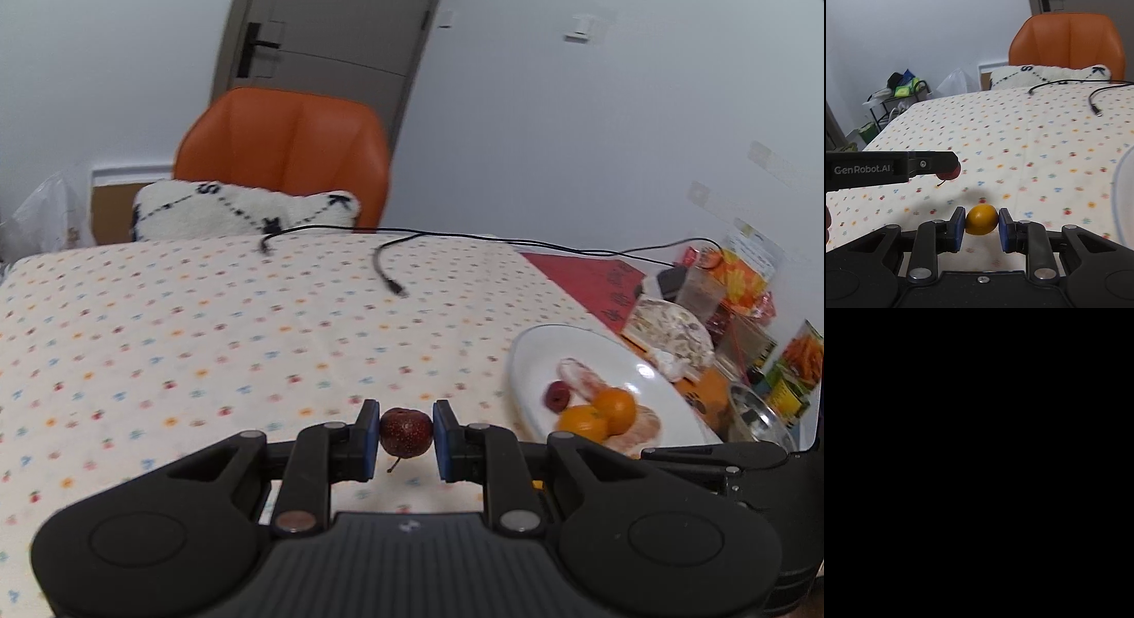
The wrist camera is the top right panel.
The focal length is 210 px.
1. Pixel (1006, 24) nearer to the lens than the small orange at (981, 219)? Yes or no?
No.
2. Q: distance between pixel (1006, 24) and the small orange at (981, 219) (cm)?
163.5 cm.
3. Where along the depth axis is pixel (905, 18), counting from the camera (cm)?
149.2 cm.
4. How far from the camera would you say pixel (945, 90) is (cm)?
157.0 cm.
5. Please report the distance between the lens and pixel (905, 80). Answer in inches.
69.0 in.
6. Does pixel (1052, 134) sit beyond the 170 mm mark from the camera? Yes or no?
Yes.
